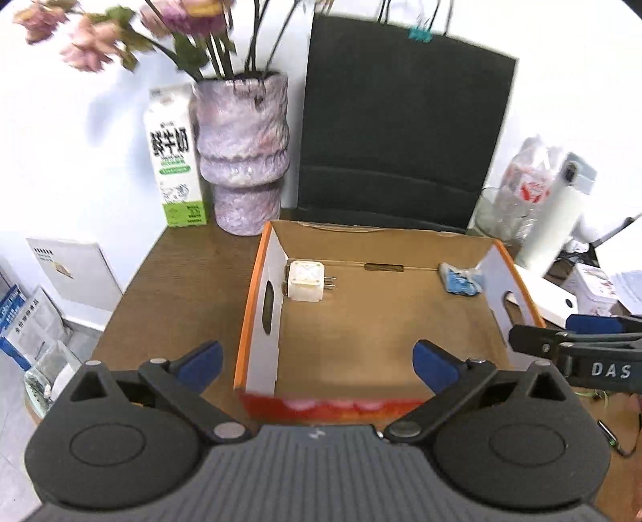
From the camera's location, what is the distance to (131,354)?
295 mm

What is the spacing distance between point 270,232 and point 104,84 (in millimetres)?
461

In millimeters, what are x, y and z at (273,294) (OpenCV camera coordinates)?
(-51, 29, 333)

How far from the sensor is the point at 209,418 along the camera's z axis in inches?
2.46

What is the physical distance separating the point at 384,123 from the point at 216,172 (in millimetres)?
226

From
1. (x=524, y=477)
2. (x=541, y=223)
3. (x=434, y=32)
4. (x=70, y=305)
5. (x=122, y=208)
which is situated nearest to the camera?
(x=524, y=477)

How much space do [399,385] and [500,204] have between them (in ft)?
1.252

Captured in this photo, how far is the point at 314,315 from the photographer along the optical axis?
1.174 ft

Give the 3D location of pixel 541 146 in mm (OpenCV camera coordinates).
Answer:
(378, -208, 373)

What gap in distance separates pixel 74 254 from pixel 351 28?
36.67 inches

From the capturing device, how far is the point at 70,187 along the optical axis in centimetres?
53.7

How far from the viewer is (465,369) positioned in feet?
0.302

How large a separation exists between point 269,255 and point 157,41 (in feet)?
1.003

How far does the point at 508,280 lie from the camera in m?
0.348

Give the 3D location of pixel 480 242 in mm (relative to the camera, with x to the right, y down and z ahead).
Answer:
(237, -39, 392)

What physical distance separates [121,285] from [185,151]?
618 millimetres

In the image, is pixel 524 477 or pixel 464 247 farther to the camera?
pixel 464 247

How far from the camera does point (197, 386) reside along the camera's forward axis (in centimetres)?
11.0

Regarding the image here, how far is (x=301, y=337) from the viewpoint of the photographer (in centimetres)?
33.5

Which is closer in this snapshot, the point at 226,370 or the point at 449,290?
the point at 226,370

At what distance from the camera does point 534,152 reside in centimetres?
38.6

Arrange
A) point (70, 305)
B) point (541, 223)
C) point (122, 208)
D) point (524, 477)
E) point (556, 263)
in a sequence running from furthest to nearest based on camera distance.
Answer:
point (70, 305) > point (122, 208) > point (556, 263) > point (541, 223) > point (524, 477)
